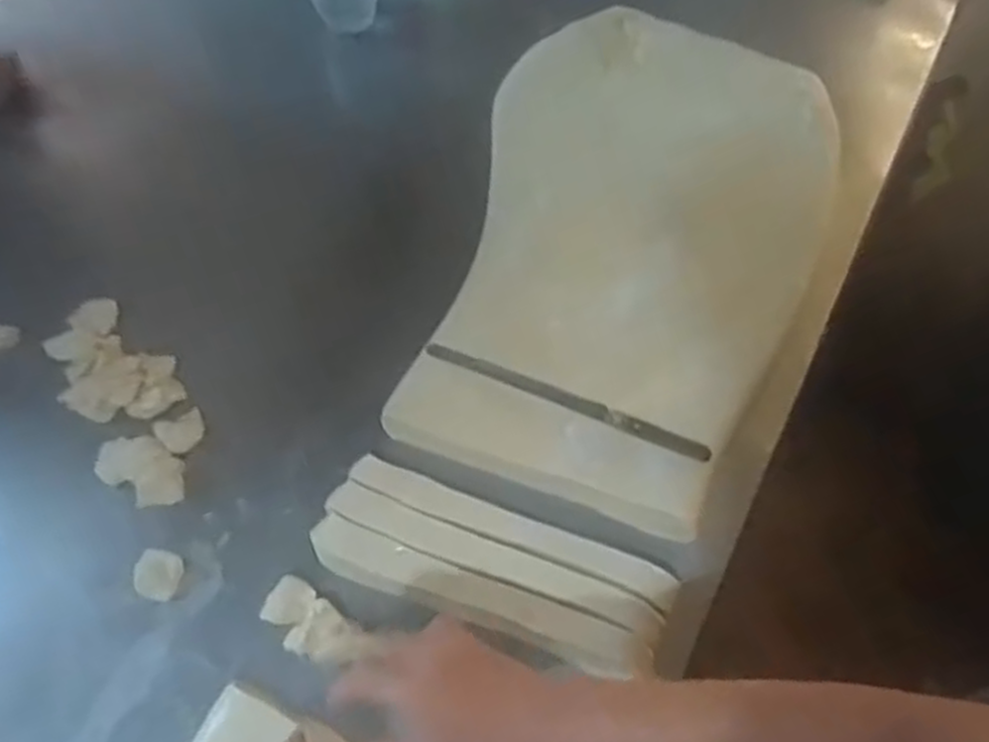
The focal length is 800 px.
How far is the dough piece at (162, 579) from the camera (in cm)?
71.2
